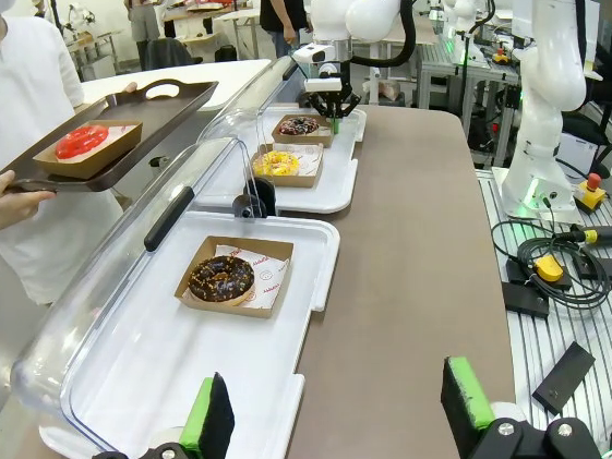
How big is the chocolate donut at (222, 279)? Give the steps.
Physical size ≈ 8.9 cm
Opposite edges: (190, 275), (253, 283)
Size in the image = √((253 - 190)² + (283 - 275)²) = 64 px
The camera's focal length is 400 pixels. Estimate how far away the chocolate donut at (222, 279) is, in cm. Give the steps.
Distance from the camera = focal length · physical size / size in the image = 400 · 8.9 / 64 = 55.6 cm
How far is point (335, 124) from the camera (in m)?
0.881
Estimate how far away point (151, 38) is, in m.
3.587
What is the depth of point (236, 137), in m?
0.510
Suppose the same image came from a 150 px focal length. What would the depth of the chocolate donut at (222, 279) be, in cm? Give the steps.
Distance from the camera = focal length · physical size / size in the image = 150 · 8.9 / 64 = 20.9 cm
